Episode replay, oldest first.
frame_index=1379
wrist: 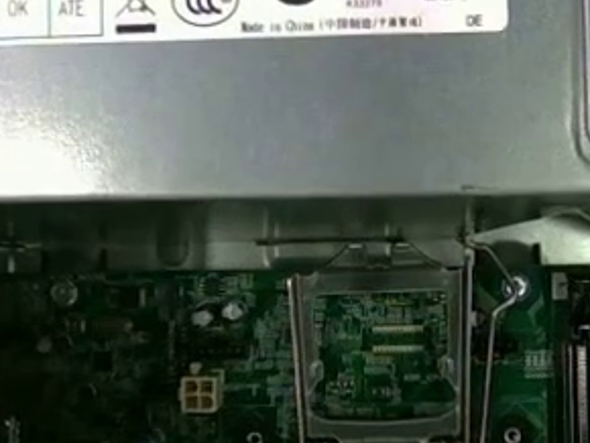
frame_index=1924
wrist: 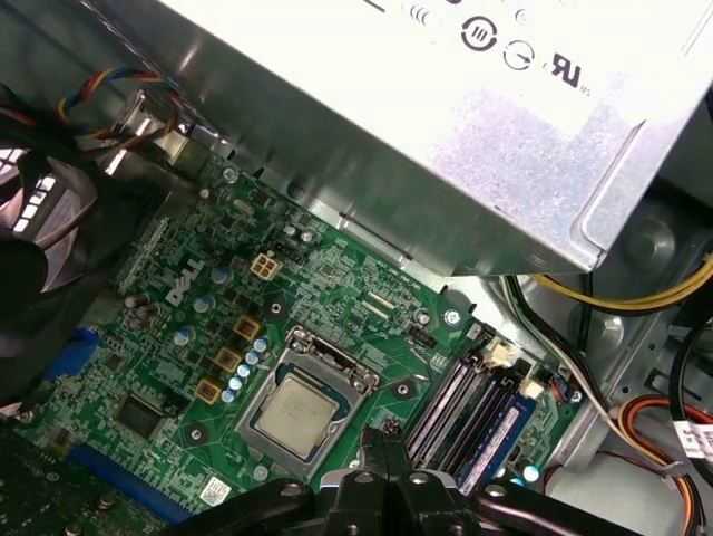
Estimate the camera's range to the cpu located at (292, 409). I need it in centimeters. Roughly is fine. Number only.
21
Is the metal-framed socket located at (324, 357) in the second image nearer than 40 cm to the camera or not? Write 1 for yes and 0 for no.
1
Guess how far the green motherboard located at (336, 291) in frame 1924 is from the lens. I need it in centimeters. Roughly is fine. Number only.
22
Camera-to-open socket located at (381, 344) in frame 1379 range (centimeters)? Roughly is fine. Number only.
23
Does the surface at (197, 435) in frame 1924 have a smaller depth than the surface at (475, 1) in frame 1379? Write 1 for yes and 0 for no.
0
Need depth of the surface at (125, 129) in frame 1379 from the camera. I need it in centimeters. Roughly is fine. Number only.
10
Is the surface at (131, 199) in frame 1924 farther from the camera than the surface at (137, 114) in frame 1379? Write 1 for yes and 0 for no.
1
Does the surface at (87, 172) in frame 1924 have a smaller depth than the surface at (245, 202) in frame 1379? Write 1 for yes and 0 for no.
0
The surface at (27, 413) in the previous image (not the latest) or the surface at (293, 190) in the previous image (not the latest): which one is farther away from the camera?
surface at (27, 413) in the previous image (not the latest)
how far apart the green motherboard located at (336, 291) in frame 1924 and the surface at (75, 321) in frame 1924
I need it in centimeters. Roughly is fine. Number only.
11
